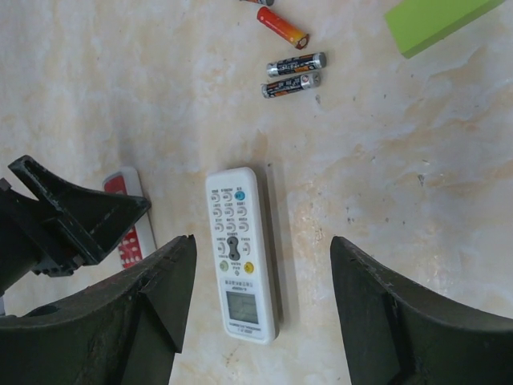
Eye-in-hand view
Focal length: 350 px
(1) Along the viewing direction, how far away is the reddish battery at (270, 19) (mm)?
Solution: 236
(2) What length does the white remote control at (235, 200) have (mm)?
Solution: 130
